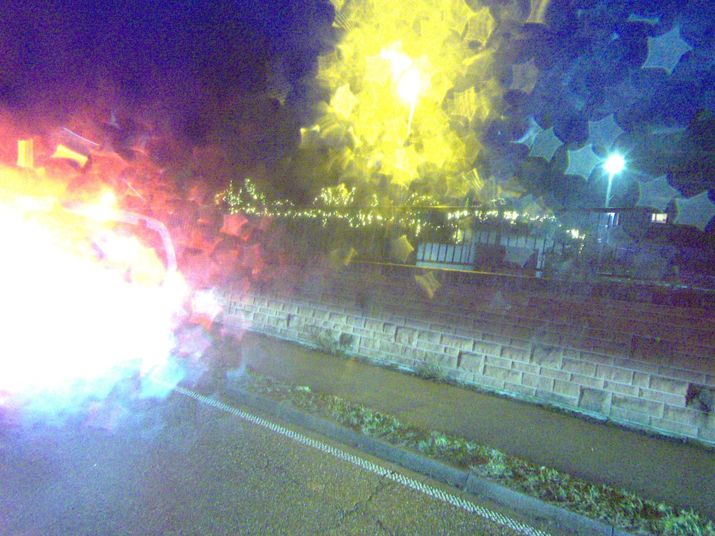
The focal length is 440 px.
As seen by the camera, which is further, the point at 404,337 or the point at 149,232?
the point at 404,337

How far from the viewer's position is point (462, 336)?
22.2ft

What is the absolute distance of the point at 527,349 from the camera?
20.5 feet

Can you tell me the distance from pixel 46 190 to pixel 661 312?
6635mm

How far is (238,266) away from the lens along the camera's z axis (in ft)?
31.5

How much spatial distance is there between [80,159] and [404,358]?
205 inches

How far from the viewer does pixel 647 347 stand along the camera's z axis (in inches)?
215

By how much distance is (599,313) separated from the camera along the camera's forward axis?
580cm

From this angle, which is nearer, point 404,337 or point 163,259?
point 163,259

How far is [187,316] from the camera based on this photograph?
4.53m

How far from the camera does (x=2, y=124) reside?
3.34 meters

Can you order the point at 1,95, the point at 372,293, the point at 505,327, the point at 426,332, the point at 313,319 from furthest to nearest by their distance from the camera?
the point at 313,319 > the point at 372,293 > the point at 426,332 > the point at 505,327 > the point at 1,95

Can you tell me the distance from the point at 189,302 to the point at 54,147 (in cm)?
174

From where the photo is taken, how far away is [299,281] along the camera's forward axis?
8652mm

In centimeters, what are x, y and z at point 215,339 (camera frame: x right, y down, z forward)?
(-310, 150, 963)

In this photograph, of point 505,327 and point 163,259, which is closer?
point 163,259

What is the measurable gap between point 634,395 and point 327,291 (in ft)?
16.6

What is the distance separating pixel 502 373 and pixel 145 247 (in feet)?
16.2

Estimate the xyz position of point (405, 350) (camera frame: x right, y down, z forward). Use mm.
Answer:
(791, 1312, 7247)

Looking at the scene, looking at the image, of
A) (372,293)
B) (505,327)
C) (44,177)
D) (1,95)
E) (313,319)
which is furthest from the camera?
(313,319)

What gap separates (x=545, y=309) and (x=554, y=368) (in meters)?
0.79

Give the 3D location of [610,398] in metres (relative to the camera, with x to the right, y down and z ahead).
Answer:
(3.25, 1.61, 5.58)

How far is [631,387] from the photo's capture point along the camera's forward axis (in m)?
5.49
